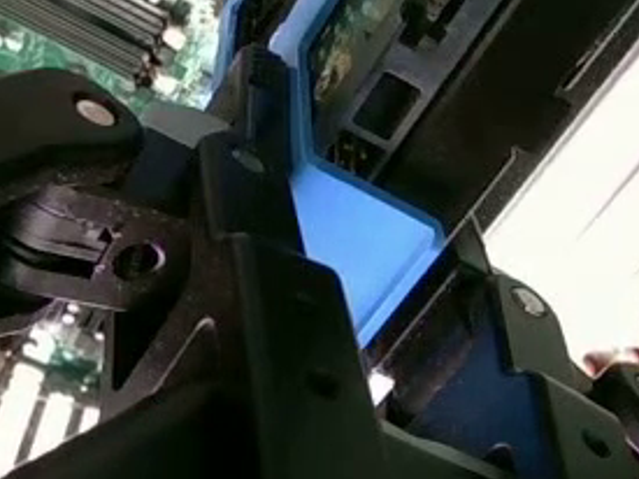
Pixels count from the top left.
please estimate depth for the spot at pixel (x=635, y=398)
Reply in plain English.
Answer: In this image, the depth of the spot at pixel (x=635, y=398) is roughly 12.0 centimeters.
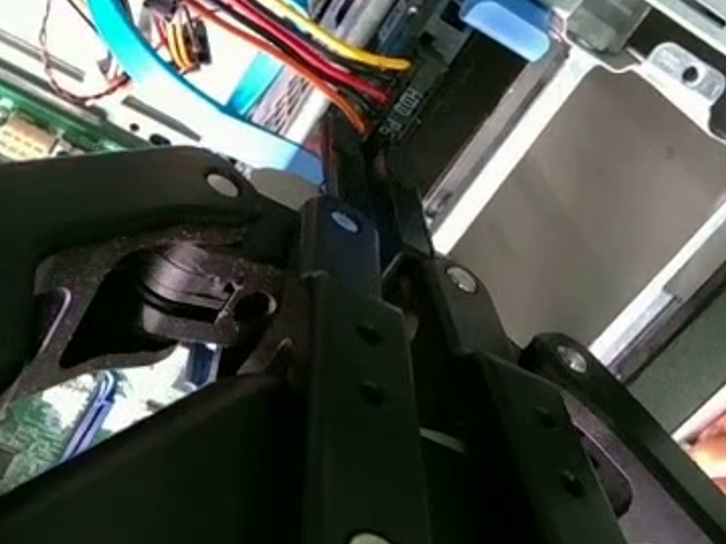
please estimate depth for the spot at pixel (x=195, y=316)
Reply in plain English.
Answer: In this image, the depth of the spot at pixel (x=195, y=316) is roughly 11.1 centimeters.
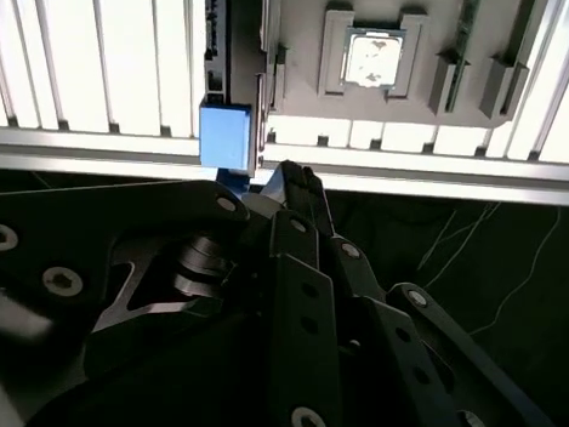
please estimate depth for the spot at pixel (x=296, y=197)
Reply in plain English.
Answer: In this image, the depth of the spot at pixel (x=296, y=197) is roughly 14.9 centimeters.
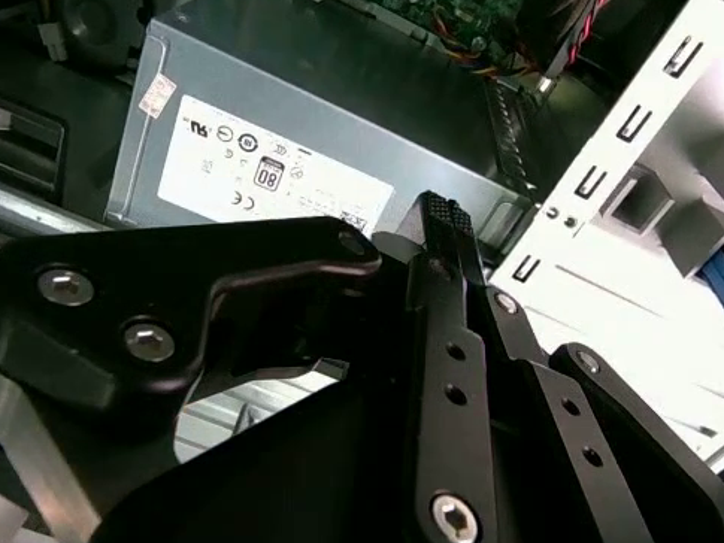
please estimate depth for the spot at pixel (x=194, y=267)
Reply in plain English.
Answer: In this image, the depth of the spot at pixel (x=194, y=267) is roughly 9.0 centimeters.
